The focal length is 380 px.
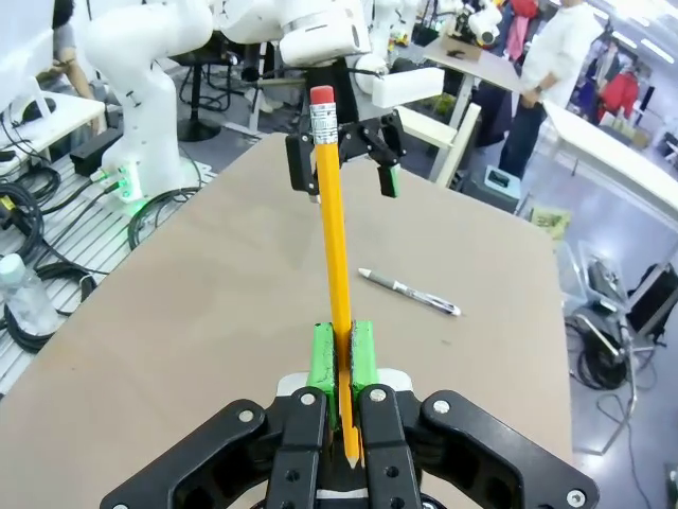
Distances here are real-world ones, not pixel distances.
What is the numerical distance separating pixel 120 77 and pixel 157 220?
0.919ft

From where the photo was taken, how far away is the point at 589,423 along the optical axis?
4.399 ft

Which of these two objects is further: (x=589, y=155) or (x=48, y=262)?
(x=589, y=155)

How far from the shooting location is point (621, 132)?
3.979 metres

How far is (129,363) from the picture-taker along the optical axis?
13.29 inches

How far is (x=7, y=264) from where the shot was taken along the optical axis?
37.9 cm

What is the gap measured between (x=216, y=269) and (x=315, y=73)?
0.833 ft

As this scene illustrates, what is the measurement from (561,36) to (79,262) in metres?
2.279

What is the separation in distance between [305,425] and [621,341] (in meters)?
2.068

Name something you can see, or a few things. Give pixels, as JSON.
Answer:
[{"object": "pencil", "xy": [334, 244]}]

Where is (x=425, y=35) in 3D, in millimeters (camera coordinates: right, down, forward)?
(712, -1895, 2761)

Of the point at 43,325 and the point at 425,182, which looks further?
the point at 425,182

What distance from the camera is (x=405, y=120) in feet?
4.864

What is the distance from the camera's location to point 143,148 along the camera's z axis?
64.3cm

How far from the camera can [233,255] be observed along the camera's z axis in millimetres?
475

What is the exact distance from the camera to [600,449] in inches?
49.16

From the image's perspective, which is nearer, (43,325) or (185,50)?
(43,325)

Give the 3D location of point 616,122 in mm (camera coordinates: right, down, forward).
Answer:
(3704, -1885, 3954)
